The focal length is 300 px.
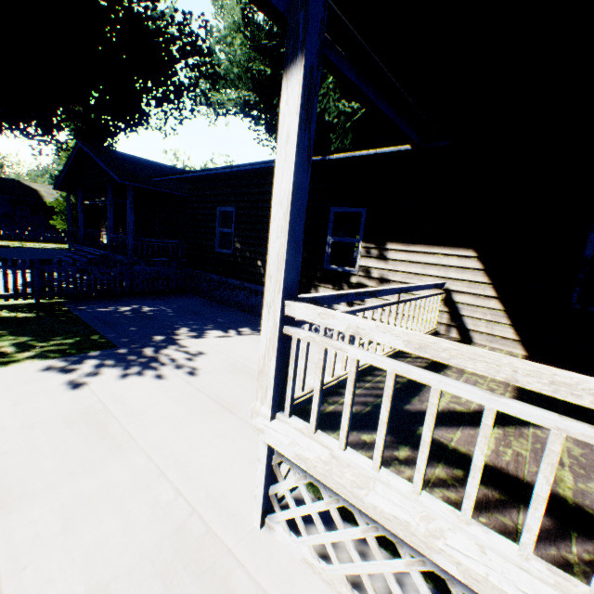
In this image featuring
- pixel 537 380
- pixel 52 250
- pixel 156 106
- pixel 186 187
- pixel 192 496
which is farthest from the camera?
pixel 52 250

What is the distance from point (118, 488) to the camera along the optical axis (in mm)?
2895

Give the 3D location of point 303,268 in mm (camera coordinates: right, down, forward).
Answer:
(173, -811, 8508)

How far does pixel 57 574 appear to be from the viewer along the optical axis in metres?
2.14

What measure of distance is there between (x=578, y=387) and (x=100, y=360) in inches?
258

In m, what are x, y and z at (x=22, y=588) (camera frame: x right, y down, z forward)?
(-1.88, 2.00, 2.04)

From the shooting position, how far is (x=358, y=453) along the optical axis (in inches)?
82.1

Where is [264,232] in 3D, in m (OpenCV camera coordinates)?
(-1.01, -2.04, 9.41)

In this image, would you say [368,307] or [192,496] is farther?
[368,307]

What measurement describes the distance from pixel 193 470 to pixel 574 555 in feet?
10.2

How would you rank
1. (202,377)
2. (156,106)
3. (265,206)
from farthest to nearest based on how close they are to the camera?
1. (156,106)
2. (265,206)
3. (202,377)

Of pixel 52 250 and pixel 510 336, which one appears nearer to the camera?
pixel 510 336

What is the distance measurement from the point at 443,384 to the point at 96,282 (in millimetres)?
11459

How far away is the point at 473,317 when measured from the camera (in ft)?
19.1

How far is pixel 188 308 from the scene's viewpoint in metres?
10.1

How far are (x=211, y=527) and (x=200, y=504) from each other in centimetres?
27

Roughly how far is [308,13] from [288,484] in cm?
346

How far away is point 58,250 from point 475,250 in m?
30.8

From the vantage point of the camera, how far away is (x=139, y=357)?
19.3ft

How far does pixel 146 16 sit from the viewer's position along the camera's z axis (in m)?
18.1

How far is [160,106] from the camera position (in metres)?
22.4

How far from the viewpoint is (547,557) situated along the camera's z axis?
5.27 ft

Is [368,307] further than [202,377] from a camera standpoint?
No
